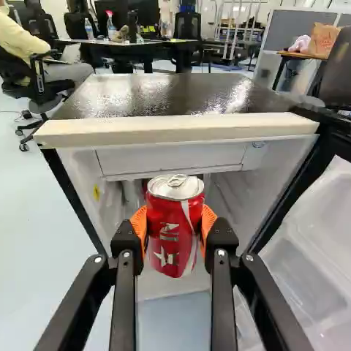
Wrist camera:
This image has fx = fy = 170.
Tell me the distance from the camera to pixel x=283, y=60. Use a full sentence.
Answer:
By my estimate, pixel x=283, y=60 is 250.9 centimeters from the camera.
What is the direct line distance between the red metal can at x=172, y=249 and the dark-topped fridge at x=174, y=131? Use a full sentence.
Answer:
The dark-topped fridge at x=174, y=131 lies at a distance from the red metal can at x=172, y=249 of about 16.3 centimeters.
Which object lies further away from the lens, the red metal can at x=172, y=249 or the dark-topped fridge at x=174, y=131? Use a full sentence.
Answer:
In terms of distance to the camera, between the red metal can at x=172, y=249 and the dark-topped fridge at x=174, y=131 the larger belongs to the dark-topped fridge.
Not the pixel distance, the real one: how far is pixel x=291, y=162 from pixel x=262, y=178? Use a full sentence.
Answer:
The distance separating pixel x=291, y=162 and pixel x=262, y=178 is roughly 9.8 centimeters.
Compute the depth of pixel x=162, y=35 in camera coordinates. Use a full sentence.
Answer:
The distance from the camera to pixel x=162, y=35 is 201.4 centimeters.
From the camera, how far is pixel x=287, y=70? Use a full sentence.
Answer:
In this image, the depth of pixel x=287, y=70 is roughly 283.4 centimeters.
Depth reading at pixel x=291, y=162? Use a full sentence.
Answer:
The distance between the lens and pixel x=291, y=162 is 34.1 centimeters.
